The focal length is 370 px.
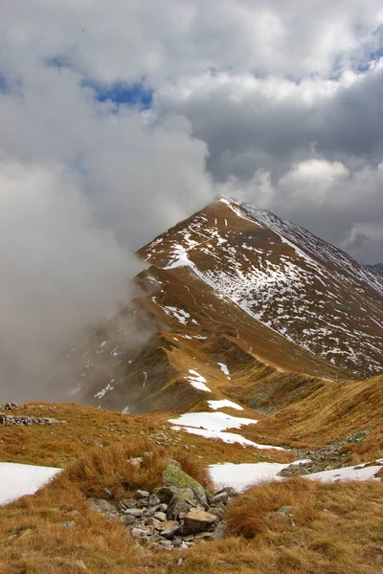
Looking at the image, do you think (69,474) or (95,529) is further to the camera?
(69,474)

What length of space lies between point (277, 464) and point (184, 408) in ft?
98.1

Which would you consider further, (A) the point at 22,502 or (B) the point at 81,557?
(A) the point at 22,502

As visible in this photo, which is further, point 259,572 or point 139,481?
point 139,481

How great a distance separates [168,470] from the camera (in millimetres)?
10398

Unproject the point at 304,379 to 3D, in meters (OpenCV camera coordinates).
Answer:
(16.22, 13.32, 52.94)

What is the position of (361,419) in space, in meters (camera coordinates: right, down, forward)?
(13.95, 10.89, 30.14)

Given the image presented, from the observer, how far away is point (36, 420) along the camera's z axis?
854 inches

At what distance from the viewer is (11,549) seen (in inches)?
245

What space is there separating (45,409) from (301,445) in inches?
752

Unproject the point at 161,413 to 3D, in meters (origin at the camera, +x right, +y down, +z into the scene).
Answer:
(-3.45, 14.50, 41.97)

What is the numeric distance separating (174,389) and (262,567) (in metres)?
51.0

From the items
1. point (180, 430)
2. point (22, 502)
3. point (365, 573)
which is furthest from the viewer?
point (180, 430)

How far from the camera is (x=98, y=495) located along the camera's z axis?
9.59m

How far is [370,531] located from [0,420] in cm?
1959

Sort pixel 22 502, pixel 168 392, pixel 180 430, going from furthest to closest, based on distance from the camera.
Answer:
pixel 168 392 > pixel 180 430 > pixel 22 502

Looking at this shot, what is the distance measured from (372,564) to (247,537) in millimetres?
2545

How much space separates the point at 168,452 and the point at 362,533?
21.7 ft

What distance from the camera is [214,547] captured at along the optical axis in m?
6.73

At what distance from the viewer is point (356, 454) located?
54.0ft

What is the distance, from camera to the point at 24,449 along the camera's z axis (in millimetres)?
16047

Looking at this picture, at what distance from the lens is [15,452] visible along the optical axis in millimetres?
15656

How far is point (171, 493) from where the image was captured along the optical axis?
31.0 feet
